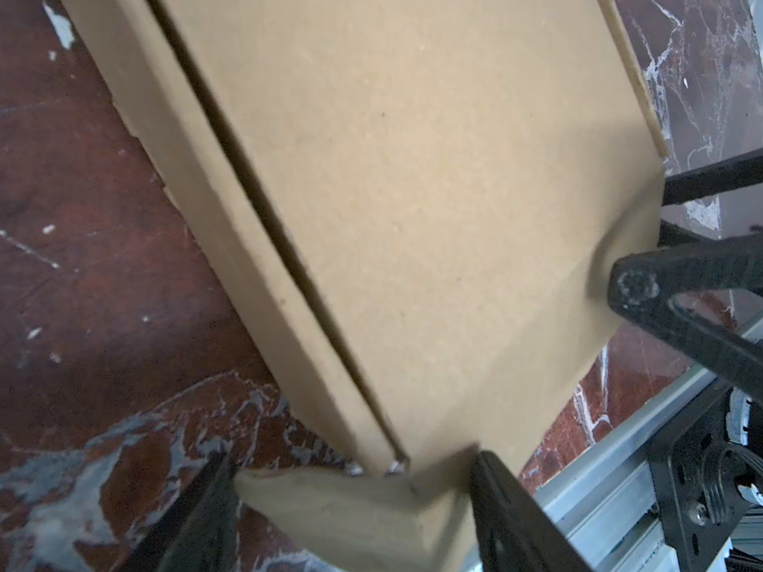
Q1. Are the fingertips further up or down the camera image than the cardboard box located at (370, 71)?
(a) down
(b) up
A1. (a) down

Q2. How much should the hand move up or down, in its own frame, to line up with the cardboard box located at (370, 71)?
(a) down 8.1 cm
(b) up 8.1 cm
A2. (b) up 8.1 cm

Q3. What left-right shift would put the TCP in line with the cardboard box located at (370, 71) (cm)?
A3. right 0.3 cm

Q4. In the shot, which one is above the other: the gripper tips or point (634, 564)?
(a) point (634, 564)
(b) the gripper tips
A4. (b) the gripper tips

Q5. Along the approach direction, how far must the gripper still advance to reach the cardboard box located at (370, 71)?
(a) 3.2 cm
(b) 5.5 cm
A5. (a) 3.2 cm

